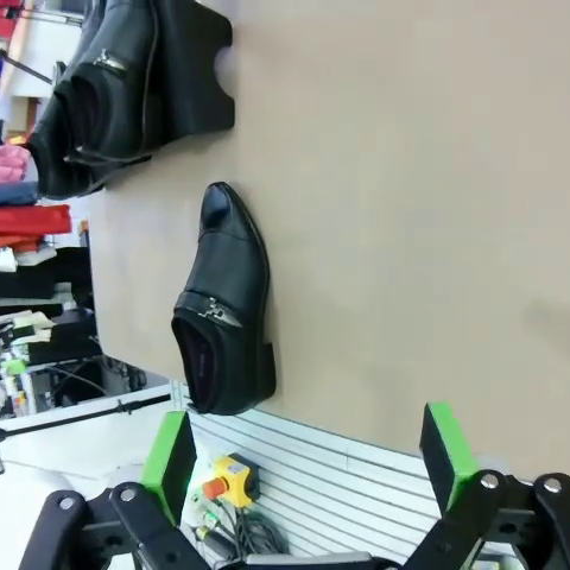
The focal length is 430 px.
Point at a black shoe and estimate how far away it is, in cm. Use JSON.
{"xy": [217, 325], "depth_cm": 45.4}
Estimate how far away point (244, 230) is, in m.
0.487
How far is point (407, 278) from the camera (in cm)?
37.5
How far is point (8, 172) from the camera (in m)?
1.605
